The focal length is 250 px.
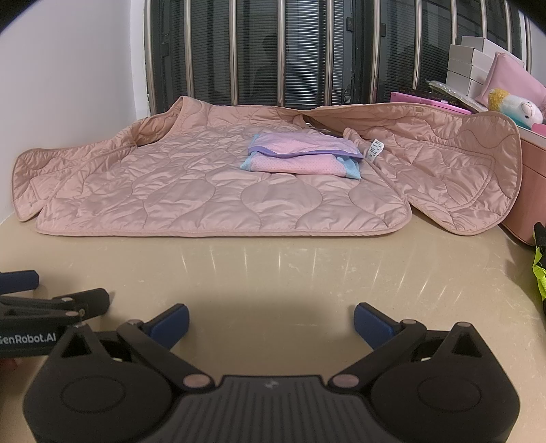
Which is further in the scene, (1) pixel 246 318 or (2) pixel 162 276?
(2) pixel 162 276

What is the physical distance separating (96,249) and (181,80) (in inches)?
26.83

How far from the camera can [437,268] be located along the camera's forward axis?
19.3 cm

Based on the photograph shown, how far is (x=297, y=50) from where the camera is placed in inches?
22.08

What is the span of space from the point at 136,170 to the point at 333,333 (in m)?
0.382

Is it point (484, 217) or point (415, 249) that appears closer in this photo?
point (415, 249)

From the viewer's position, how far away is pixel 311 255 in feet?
0.680

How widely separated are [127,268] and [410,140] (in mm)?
515

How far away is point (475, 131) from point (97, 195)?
0.580 meters

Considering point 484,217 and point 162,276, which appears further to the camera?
point 484,217

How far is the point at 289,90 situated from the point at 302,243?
2.021 feet

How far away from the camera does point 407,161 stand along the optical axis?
1.343ft

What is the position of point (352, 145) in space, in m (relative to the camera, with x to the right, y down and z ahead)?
(0.122, -0.157, 0.362)

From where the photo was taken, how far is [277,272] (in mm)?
191

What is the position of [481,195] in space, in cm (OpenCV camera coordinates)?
(28.9, -7.1, 26.2)

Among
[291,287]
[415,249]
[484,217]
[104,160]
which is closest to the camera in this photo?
[291,287]

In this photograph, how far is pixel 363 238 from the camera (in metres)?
0.226

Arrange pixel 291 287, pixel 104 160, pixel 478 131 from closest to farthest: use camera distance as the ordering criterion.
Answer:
pixel 291 287 < pixel 478 131 < pixel 104 160

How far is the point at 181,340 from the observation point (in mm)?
141

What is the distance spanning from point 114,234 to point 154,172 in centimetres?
15.9

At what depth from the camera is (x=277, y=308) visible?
0.539 ft

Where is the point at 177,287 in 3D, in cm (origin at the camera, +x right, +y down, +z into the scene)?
(-7.1, 3.0, 17.7)

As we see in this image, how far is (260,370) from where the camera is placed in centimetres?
12.8
